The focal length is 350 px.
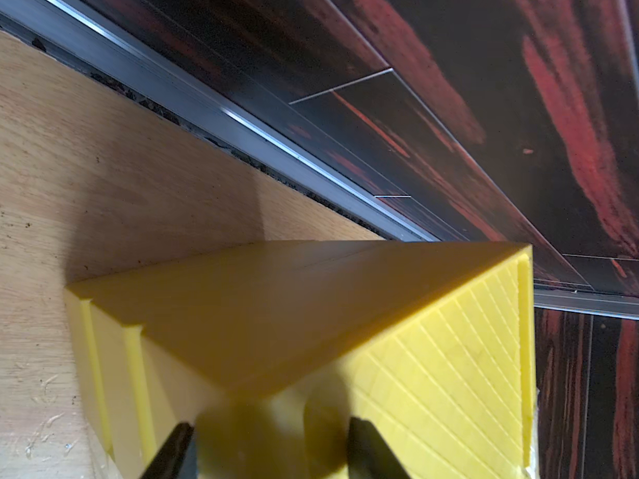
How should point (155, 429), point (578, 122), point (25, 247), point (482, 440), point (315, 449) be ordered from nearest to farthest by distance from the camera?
point (315, 449) → point (155, 429) → point (482, 440) → point (25, 247) → point (578, 122)

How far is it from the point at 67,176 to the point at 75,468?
0.198 metres

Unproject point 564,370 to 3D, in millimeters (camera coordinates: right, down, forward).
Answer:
(473, 242, 776)

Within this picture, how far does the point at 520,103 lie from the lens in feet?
0.854

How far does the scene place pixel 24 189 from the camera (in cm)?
20.6

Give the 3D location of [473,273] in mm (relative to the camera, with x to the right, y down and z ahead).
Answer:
(62, 13, 157)

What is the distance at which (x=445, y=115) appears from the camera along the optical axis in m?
0.291

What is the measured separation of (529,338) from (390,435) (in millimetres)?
129

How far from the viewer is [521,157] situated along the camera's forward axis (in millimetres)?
326

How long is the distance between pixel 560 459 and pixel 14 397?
898mm

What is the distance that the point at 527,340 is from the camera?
7.96 inches

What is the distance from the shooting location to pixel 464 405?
0.149 metres

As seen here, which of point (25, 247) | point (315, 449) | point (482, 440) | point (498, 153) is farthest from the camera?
point (498, 153)

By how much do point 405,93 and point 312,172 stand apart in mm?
171

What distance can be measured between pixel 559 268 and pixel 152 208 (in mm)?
636

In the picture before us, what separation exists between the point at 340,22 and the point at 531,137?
0.173 m

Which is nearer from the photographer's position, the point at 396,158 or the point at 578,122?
the point at 578,122

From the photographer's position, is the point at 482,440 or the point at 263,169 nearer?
the point at 482,440

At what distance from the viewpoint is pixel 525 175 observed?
357 mm

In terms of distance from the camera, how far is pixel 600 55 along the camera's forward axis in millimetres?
211

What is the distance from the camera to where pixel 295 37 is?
0.785 ft

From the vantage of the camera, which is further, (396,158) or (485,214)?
(485,214)

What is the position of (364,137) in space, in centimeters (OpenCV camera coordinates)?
(4.1, -9.3, 35.3)
